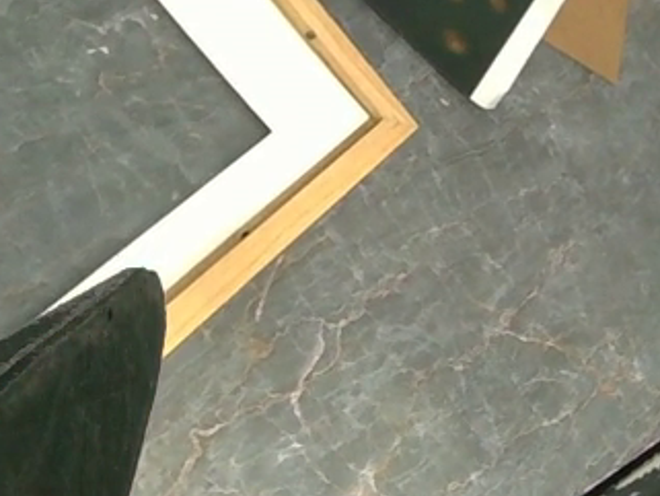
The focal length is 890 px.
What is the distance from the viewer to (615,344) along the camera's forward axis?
50.7cm

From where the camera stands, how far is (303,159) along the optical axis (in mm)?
439

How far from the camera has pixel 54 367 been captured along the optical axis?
0.111 m

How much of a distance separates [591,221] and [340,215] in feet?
0.559

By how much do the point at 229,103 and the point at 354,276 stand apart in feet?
0.339

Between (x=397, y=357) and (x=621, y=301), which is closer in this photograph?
(x=397, y=357)

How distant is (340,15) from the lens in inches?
18.79

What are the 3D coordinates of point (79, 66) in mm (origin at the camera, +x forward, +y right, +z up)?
(404, -110, 81)

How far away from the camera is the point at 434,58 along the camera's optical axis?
1.631 ft

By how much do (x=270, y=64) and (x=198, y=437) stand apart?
0.595 ft

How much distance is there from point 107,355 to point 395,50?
0.388m

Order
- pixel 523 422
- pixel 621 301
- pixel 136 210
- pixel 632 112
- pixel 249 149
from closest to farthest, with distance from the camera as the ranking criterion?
1. pixel 136 210
2. pixel 249 149
3. pixel 523 422
4. pixel 621 301
5. pixel 632 112

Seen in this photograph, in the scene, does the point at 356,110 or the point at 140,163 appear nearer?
the point at 140,163

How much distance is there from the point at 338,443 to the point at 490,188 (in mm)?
169

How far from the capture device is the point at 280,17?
1.492 ft

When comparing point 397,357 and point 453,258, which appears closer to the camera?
point 397,357

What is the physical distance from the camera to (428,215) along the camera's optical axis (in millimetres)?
470

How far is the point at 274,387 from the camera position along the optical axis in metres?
0.408

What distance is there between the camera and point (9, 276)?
369 mm

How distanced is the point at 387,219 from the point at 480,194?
6.4cm

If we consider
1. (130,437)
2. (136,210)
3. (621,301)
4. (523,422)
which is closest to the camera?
(130,437)

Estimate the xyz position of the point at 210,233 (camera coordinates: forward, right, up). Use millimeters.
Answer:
(409, -52, 7)

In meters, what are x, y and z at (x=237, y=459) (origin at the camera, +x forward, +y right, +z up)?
(0.392, -0.038, -0.089)
